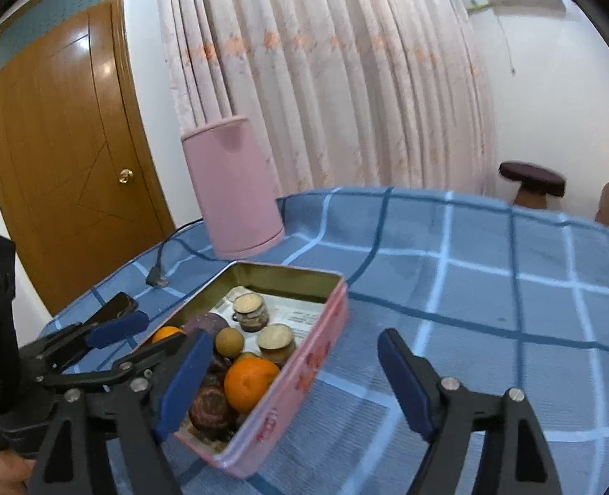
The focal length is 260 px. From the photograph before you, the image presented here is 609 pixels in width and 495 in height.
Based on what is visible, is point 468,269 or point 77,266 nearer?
point 468,269

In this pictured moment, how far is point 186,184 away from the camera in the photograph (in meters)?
1.00

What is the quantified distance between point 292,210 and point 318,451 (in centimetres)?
42.1

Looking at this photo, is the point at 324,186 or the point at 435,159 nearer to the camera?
the point at 324,186

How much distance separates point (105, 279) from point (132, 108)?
2.714 ft

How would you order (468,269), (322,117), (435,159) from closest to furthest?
(468,269) < (322,117) < (435,159)

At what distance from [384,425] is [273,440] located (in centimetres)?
8.0

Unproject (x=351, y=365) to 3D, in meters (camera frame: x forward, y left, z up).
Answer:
(0.202, -0.041, -0.101)

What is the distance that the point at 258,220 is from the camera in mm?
414

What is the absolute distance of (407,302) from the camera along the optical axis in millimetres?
257

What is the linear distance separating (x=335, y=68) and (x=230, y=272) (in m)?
1.18

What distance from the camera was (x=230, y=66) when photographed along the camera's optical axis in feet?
2.71

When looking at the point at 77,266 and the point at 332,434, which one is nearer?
the point at 332,434

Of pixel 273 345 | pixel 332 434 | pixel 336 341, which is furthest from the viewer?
pixel 336 341

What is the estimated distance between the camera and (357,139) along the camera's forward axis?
1.19 m

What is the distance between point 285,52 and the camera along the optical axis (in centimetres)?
91.0

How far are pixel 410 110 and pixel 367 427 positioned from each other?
5.105 ft

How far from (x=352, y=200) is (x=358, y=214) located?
0.03 meters

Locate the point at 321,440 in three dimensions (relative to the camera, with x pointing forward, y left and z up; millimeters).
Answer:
(144, -14, -136)

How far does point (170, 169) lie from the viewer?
0.95m

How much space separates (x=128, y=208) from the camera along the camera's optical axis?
2.967ft

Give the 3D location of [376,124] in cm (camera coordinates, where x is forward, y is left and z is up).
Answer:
(124.4, -39.4, 67.0)

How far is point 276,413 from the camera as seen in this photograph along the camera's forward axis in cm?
14.5
